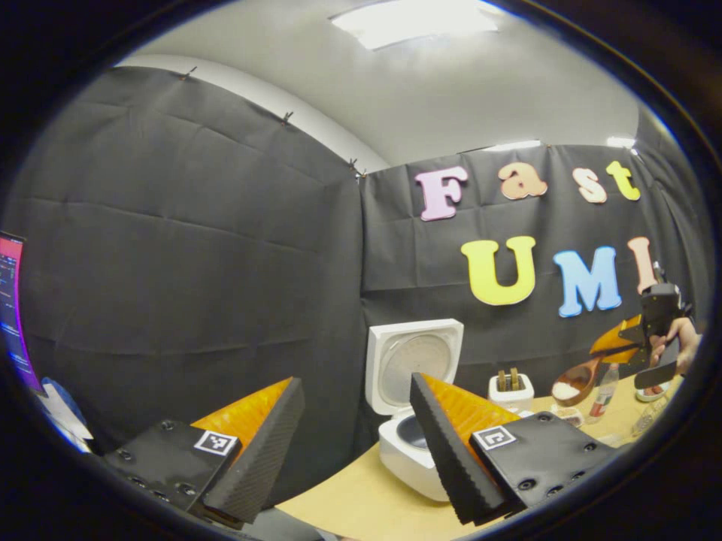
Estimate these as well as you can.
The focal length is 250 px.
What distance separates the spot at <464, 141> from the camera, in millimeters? 2445 millimeters.
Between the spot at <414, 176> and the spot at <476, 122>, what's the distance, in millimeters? My estimate is 1828 millimeters.
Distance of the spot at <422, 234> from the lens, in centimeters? I'd estimate 114.9 centimeters.
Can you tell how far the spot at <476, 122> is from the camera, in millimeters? Roughly 2003 millimeters.
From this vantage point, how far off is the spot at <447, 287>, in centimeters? Estimated at 102.0 centimeters.
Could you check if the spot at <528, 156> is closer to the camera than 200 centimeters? Yep.
